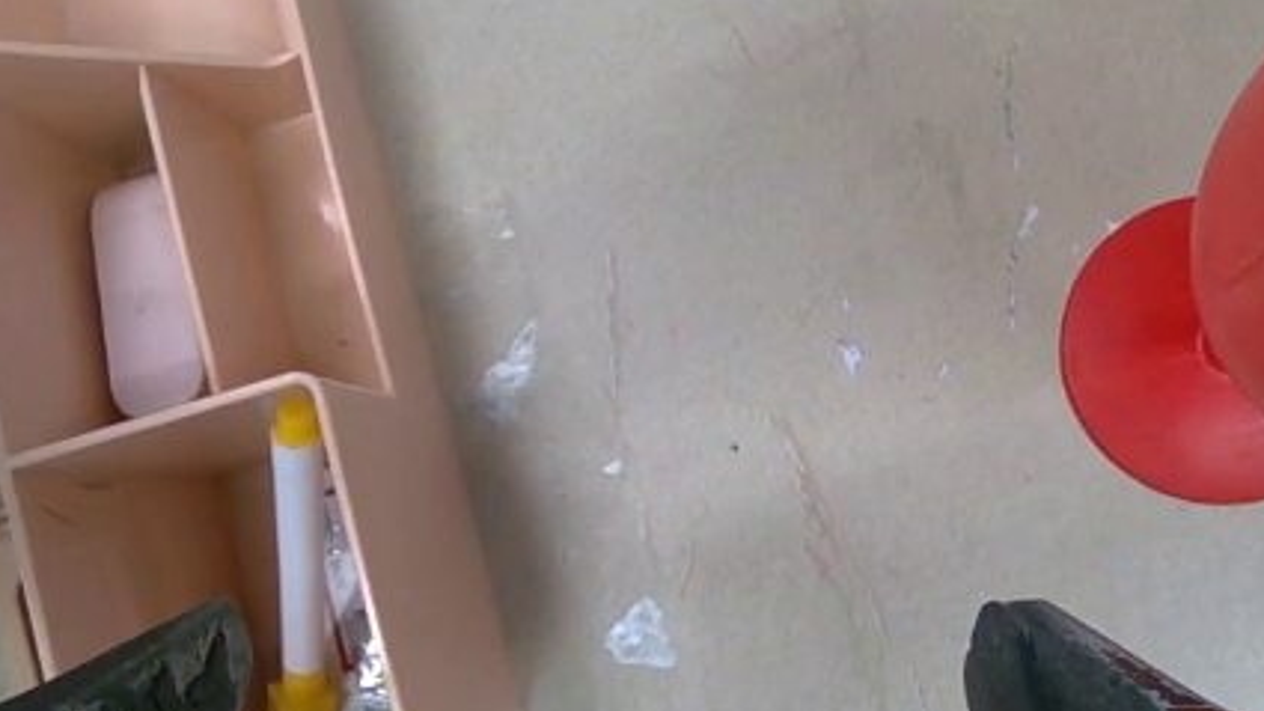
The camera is 0.313 m above the tabletop.
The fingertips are 0.164 m off the tabletop.
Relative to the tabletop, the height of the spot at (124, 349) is 0.053 m.
